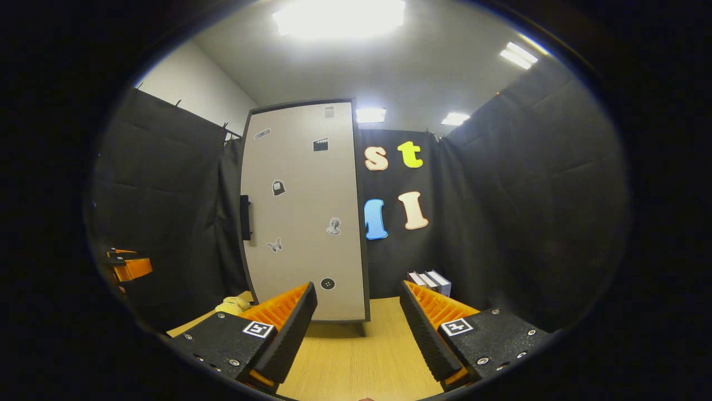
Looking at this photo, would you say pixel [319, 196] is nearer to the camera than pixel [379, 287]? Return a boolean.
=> true
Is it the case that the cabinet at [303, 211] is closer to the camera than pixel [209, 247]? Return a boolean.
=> true
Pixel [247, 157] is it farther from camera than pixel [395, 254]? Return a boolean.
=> false
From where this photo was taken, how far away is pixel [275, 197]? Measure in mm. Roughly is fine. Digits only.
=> 157
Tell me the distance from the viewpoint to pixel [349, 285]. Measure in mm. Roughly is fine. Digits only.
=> 155
